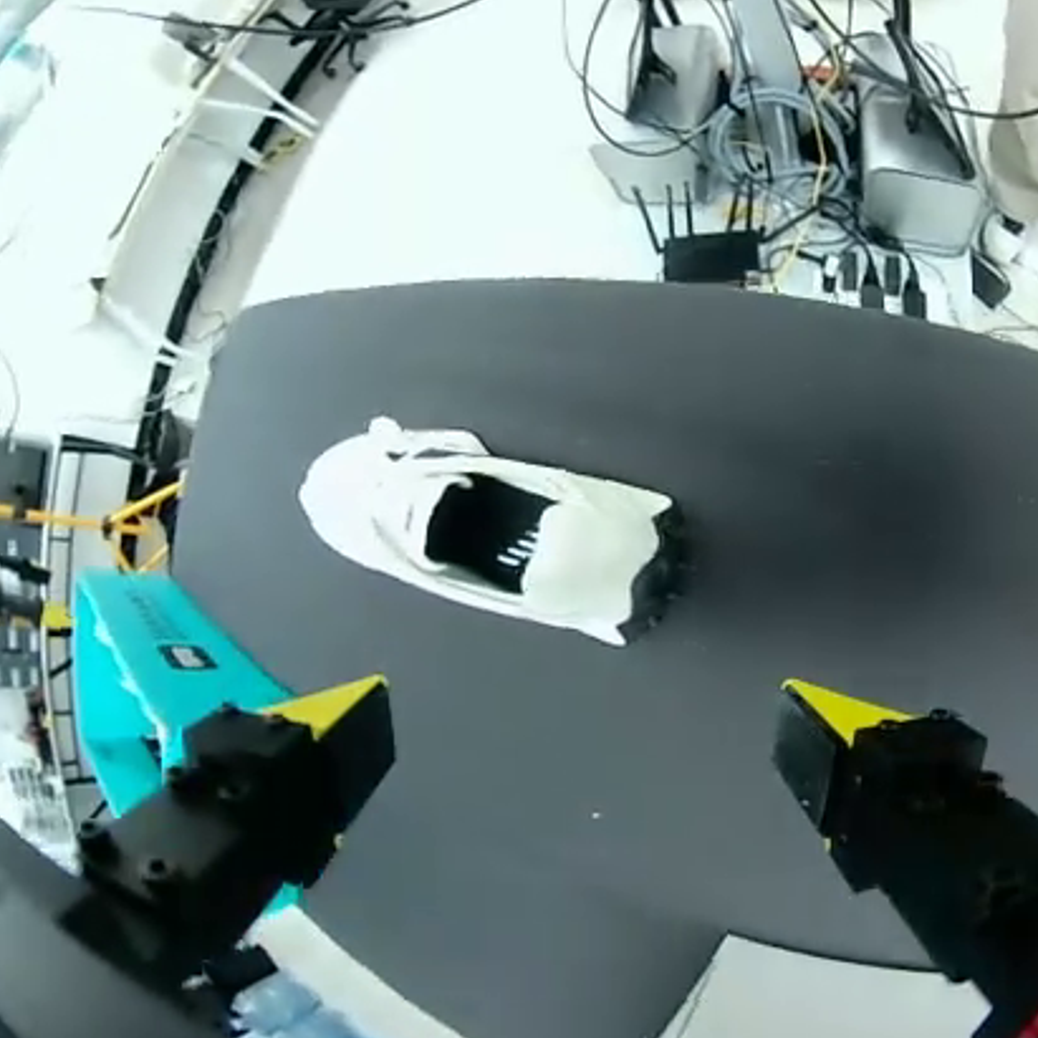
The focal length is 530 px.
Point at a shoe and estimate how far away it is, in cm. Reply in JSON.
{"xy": [511, 539], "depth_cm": 31.4}
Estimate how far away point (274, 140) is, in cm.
236.6
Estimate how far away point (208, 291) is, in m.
2.327
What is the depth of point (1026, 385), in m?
0.226
